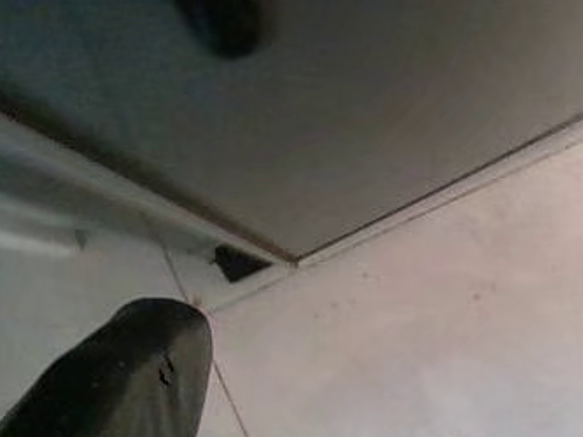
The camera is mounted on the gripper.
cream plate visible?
No

